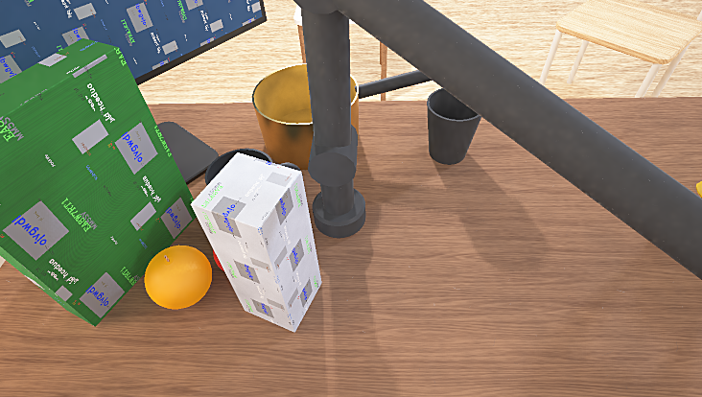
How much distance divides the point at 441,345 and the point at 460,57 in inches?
12.57

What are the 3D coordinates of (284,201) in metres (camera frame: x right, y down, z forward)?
(-0.059, 0.003, 0.357)

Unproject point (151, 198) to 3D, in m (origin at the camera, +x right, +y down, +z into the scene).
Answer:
(-0.253, 0.000, 0.512)

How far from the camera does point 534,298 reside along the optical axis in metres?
0.500

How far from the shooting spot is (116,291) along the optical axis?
0.509 meters

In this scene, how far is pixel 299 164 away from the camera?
0.654 m

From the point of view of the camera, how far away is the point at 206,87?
7.490 ft

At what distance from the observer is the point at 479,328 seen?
478mm

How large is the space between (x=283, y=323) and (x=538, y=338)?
0.292m

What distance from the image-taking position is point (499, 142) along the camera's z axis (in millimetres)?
687

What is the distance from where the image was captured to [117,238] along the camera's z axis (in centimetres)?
48.4

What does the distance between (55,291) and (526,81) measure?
49.8cm

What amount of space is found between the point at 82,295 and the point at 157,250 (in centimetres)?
10.6

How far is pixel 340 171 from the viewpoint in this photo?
18.70 inches

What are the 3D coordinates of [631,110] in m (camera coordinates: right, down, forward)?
(0.500, -0.157, 0.728)

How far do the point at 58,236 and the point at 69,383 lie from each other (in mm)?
171

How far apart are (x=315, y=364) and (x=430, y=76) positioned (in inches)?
12.97

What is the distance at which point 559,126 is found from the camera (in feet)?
0.946
